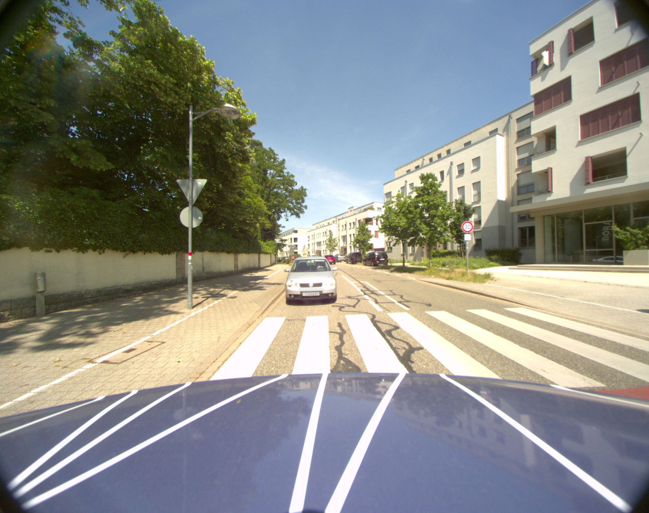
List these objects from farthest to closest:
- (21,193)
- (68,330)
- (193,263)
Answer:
(193,263), (21,193), (68,330)

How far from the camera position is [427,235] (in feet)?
49.3

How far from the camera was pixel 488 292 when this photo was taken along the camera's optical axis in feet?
27.5

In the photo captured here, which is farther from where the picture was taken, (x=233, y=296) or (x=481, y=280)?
(x=481, y=280)

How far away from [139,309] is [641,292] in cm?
1610

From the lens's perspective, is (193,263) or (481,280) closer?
(481,280)

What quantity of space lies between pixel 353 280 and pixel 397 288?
152 inches

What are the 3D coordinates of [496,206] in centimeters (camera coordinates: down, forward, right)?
(-565, 2473, 1855)

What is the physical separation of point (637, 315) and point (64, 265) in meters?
14.5

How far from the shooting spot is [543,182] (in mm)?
17028

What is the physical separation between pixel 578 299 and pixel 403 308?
18.0 feet

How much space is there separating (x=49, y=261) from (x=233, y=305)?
4729 mm

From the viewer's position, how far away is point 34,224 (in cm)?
555

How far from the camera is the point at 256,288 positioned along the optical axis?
10.5m

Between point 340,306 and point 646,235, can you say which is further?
point 646,235

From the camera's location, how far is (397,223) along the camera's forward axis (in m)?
16.4

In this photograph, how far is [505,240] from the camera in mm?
25004

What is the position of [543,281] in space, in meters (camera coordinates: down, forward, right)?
(1.04, 10.57, 10.09)

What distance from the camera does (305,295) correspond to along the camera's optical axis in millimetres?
6929

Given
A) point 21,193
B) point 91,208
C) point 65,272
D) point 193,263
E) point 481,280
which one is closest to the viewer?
point 21,193

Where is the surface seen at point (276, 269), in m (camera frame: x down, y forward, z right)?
(1.08, 23.06, -5.00)

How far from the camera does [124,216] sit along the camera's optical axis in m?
7.58

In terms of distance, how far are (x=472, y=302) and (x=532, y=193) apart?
24097 mm
